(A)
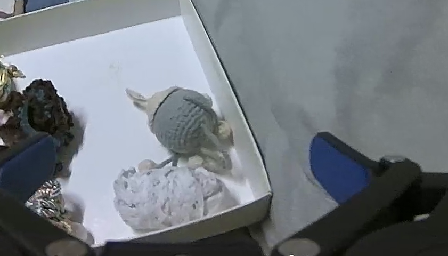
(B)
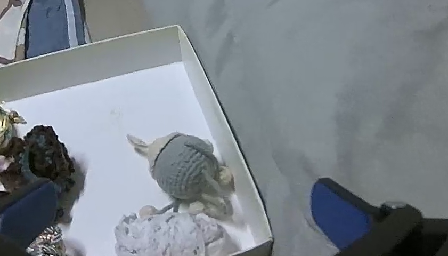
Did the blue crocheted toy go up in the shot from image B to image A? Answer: yes
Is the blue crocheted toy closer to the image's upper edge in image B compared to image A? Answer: no
